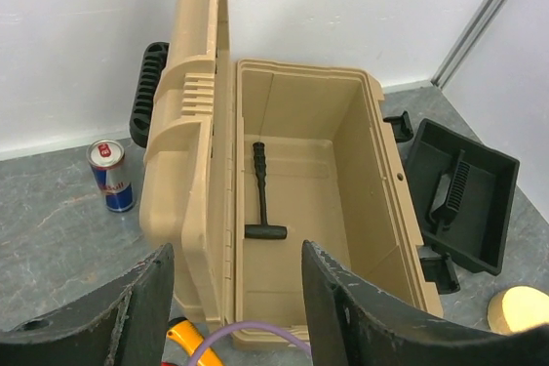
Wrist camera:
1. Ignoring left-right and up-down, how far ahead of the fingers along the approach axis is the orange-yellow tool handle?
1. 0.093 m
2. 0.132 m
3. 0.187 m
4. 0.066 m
2. 0.132 m
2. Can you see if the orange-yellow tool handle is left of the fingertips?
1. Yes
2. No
1. Yes
